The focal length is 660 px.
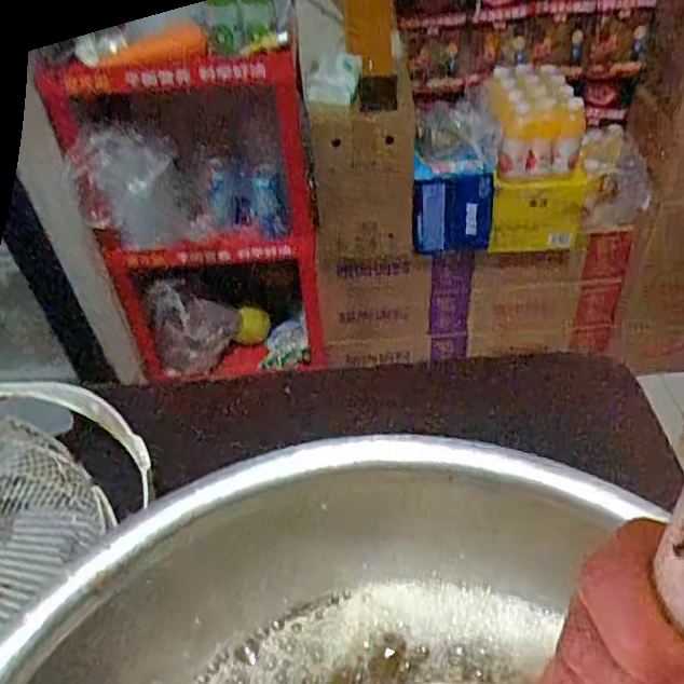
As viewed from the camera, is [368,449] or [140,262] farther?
[140,262]

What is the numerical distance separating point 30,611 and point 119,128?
0.913 m

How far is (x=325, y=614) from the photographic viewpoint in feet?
1.950

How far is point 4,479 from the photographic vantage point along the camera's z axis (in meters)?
0.604

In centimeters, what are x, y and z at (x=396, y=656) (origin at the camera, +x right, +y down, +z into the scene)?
(4.7, 27.4, 57.1)

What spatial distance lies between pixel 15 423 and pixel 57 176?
2.252 feet

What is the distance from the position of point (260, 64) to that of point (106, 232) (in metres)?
0.450

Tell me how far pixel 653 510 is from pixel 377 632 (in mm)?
255

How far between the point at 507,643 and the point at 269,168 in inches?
40.09

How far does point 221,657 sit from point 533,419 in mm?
708

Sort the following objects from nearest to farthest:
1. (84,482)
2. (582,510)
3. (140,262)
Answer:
1. (582,510)
2. (84,482)
3. (140,262)

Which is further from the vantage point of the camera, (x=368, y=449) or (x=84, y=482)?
(x=84, y=482)

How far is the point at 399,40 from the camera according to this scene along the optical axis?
4.052ft

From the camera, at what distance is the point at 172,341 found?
1.599 meters

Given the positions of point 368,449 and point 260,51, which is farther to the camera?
point 260,51

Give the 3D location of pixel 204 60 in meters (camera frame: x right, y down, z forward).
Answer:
(-0.236, -0.482, 1.124)

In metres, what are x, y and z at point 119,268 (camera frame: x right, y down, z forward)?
(-0.488, -0.162, 1.436)

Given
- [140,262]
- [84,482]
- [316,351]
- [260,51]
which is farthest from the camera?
[316,351]

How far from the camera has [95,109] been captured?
3.817 feet

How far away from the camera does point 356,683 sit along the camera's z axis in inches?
22.07

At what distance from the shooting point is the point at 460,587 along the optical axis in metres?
0.598

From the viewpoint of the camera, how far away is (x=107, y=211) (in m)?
1.293

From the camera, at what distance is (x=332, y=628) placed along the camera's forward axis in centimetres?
58.5
